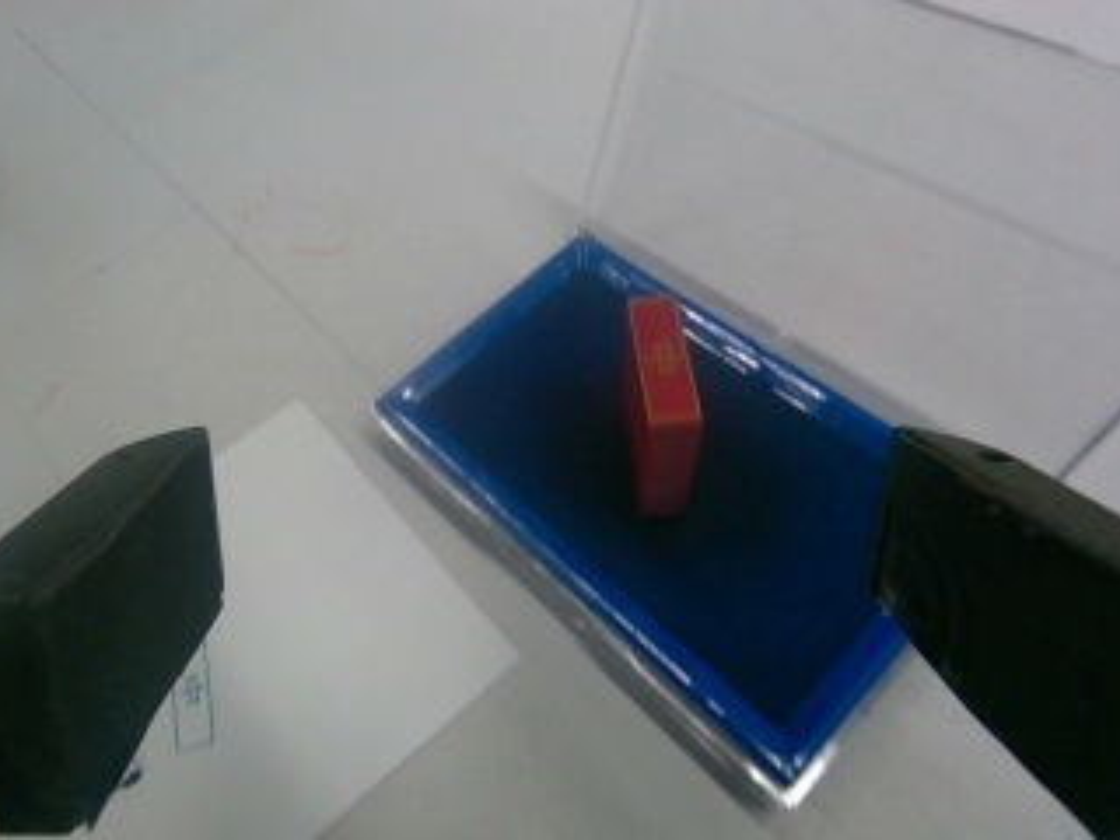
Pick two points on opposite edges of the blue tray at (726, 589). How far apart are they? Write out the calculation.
Physical size ≈ 13.1 cm
Edges: (464, 329), (891, 657)
Apparent size = √((891 − 464)² + (657 − 329)²) = 538 px
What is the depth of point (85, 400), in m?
0.248
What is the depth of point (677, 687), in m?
0.160
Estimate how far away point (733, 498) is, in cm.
17.9
